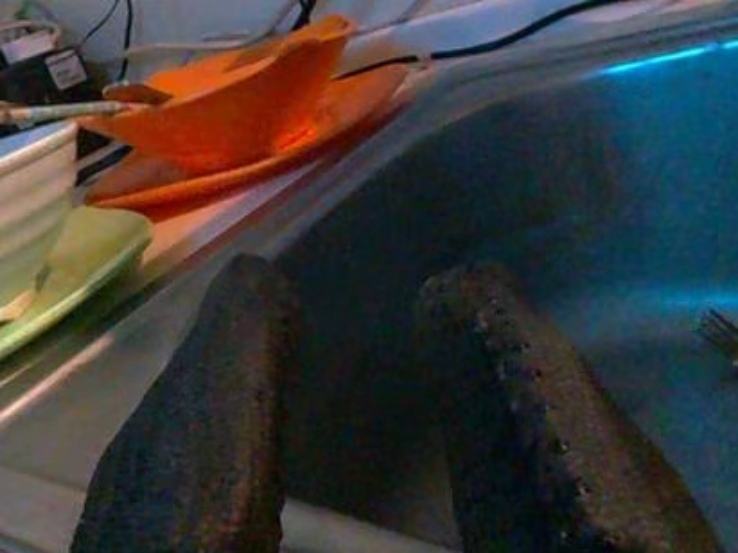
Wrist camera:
Comparing the surface at column 237, row 270 and the surface at column 421, row 76, the more distant object is the surface at column 421, row 76.
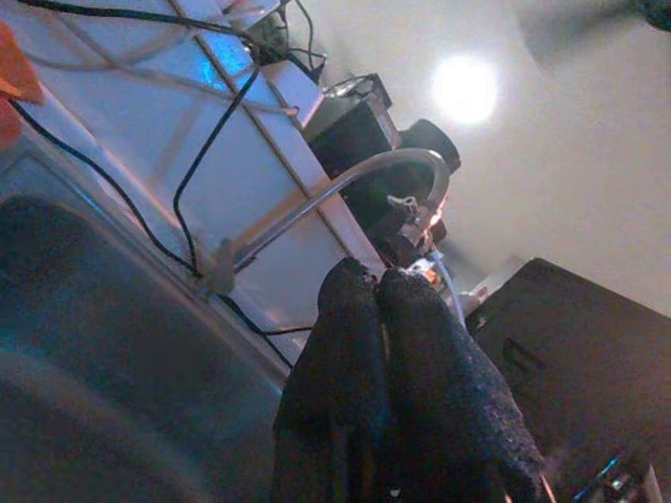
Comparing the surface at column 548, row 310 and the surface at column 11, row 177, the more distant object is the surface at column 548, row 310.
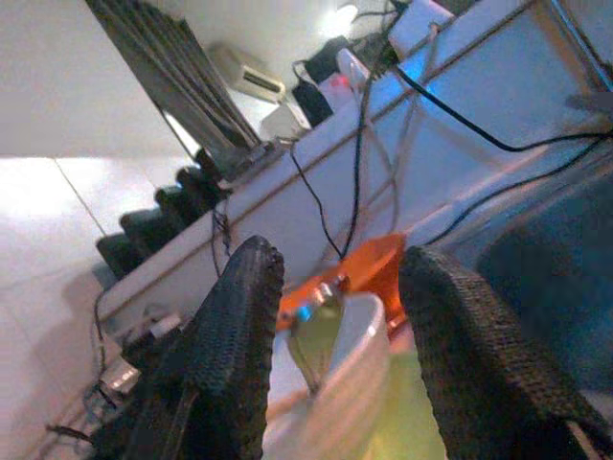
Comparing the surface at column 182, row 370 and the surface at column 339, row 430, the more distant object is the surface at column 339, row 430.
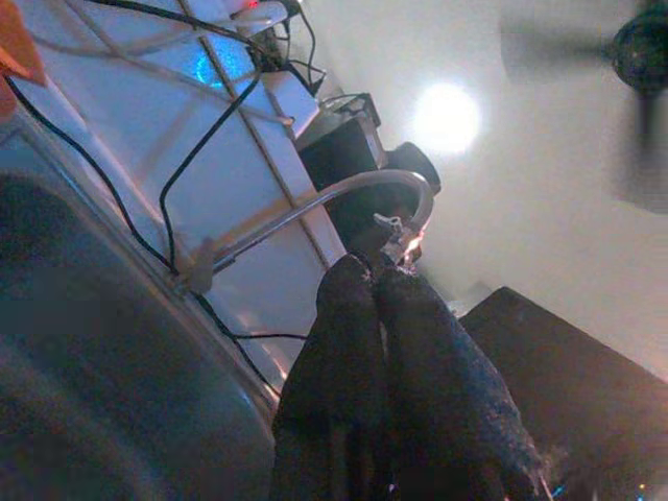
Comparing the surface at column 116, row 170 and the surface at column 254, row 401, the more distant object is the surface at column 254, row 401.
